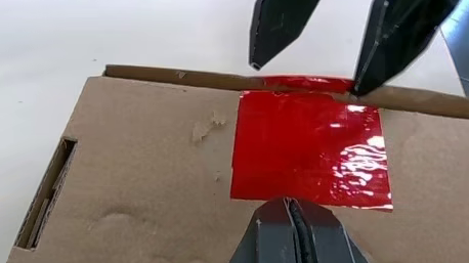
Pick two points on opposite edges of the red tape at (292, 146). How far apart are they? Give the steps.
True size ≈ 4.5 cm
Opposite edges: (235, 142), (385, 153)
Size in the image = √((385 - 235)² + (153 - 142)²) = 150 px
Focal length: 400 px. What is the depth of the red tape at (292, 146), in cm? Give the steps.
Depth = focal length · true size / size in the image = 400 · 4.5 / 150 = 12.0 cm
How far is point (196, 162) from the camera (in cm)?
11.2
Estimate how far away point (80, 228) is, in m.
0.098
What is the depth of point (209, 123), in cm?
12.1
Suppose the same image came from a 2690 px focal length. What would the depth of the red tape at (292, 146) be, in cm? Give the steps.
Depth = focal length · true size / size in the image = 2690 · 4.5 / 150 = 80.7 cm
